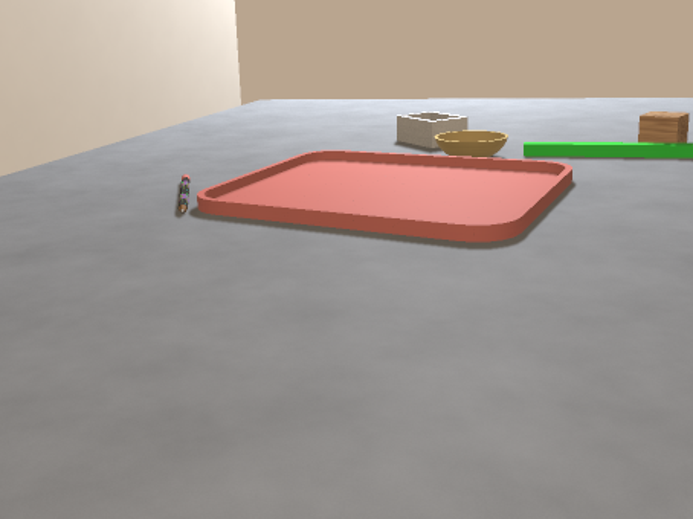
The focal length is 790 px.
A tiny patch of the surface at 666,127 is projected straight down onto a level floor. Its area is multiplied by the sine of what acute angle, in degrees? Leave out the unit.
0
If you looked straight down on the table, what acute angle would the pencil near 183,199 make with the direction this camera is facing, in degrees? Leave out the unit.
10
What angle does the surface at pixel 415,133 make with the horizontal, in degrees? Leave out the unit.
90
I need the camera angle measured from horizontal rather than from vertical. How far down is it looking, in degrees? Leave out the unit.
18
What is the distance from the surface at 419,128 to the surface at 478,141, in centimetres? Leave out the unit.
9.0
